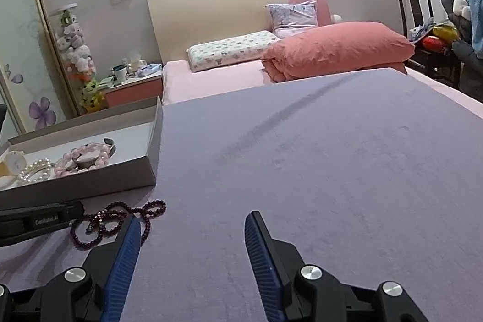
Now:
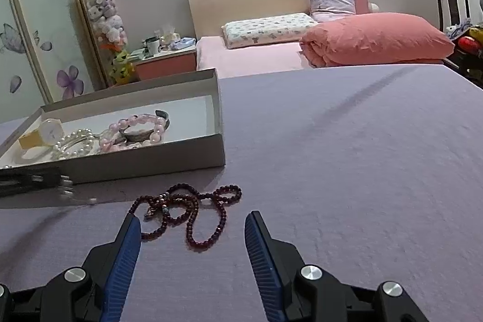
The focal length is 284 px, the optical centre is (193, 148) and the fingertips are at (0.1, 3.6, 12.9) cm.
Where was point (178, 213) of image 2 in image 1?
[112, 226]
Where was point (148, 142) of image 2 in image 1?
[93, 167]
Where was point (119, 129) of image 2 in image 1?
[72, 157]
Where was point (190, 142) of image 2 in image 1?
[123, 165]
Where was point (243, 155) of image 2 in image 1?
[173, 174]
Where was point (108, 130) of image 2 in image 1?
[62, 159]
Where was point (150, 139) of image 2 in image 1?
[95, 165]
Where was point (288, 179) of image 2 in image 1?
[211, 192]
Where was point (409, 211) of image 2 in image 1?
[327, 215]
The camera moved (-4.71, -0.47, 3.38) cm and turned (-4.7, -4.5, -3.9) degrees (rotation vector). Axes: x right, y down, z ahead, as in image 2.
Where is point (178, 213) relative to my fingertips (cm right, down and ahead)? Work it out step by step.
Same point in image 1: (112, 226)
Lens distortion: too large to triangulate
Depth by eye: about 22.6 cm
Right of the camera = (x - centre x) * depth / focal length = (178 - 193) * 22.6 / 284 = -1.2 cm
Down from the camera = (y - centre y) * depth / focal length = (213 - 148) * 22.6 / 284 = 5.2 cm
From the fingertips = (right, down, depth) - fingertips = (-1.2, 5.2, 22.6) - (0.1, 3.6, 12.9) = (-1.3, 1.6, 9.7) cm
Between the fingers? no
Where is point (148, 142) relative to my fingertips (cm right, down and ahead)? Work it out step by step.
Same point in image 1: (93, 167)
Lens distortion: too large to triangulate
Depth by eye: about 31.4 cm
Right of the camera = (x - centre x) * depth / focal length = (148 - 193) * 31.4 / 284 = -5.0 cm
Down from the camera = (y - centre y) * depth / focal length = (142 - 148) * 31.4 / 284 = -0.7 cm
From the fingertips = (right, down, depth) - fingertips = (-5.0, -0.7, 31.4) - (0.1, 3.6, 12.9) = (-5.1, -4.3, 18.5) cm
Between the fingers? no
